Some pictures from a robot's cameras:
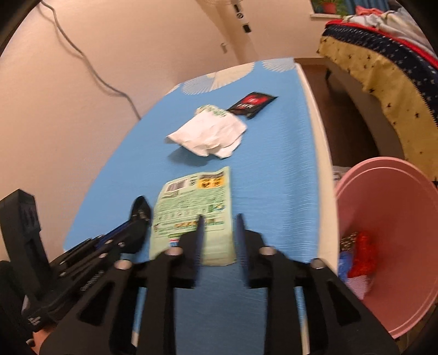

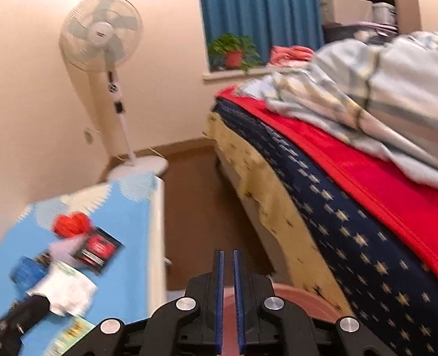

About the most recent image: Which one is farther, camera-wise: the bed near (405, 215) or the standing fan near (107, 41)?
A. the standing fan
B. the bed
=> A
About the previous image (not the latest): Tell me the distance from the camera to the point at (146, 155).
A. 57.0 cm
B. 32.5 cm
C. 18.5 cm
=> B
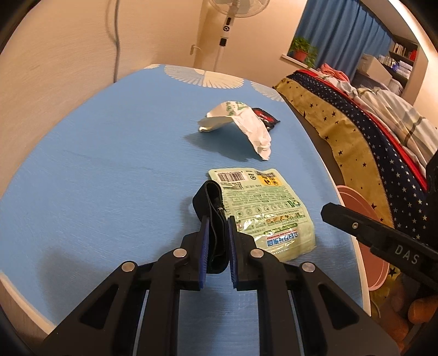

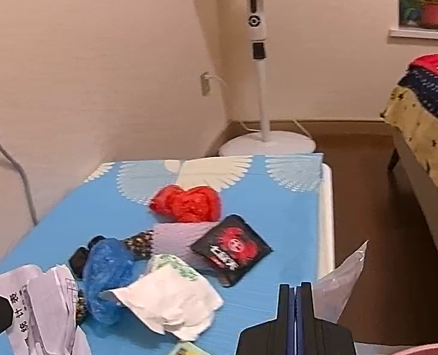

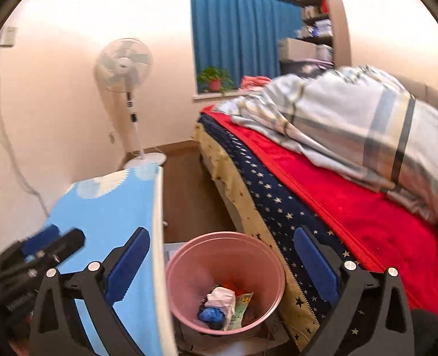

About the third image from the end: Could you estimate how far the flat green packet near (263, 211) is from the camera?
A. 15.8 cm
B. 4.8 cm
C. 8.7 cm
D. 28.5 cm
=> A
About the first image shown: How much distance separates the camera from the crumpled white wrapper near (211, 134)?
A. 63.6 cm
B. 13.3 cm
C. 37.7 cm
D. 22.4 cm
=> D
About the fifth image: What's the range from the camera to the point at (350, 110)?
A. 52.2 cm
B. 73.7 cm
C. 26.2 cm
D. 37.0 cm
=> C
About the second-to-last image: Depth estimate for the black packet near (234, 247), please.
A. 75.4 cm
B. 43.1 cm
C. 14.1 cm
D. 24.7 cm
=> B
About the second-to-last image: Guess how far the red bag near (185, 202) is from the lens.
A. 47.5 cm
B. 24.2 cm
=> A
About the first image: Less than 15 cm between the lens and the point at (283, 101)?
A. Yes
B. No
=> B
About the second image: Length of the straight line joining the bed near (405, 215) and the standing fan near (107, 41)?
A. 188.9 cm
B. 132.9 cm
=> B
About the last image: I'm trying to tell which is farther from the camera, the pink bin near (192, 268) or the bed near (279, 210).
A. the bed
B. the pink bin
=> B
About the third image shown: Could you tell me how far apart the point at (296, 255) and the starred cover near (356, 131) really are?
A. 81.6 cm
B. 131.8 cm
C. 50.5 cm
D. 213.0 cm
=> C
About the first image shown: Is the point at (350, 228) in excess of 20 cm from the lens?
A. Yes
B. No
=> A
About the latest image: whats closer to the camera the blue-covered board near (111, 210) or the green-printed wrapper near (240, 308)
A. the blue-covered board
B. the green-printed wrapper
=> B
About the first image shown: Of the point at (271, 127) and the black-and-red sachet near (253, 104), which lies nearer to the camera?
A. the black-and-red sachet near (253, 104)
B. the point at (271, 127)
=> B
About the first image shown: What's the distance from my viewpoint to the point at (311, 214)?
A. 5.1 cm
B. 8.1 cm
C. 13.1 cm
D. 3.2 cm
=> C
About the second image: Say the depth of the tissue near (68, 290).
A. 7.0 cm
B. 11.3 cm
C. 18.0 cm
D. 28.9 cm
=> D
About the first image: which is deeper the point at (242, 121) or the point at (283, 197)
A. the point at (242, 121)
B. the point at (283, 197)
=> A
